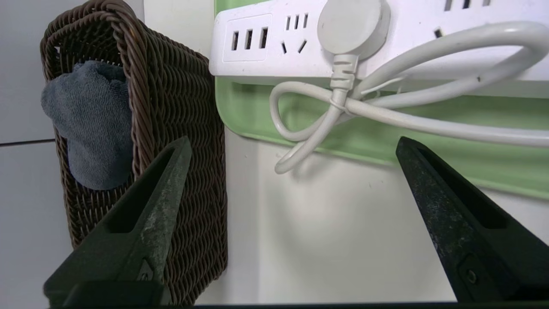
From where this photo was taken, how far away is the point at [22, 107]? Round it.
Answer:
The point at [22, 107] sits about 28 cm away.
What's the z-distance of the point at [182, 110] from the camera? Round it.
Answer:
That's 22 cm.
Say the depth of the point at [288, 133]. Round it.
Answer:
It's 19 cm away.
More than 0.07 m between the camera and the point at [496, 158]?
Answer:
Yes
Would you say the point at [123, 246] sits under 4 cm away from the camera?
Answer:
No
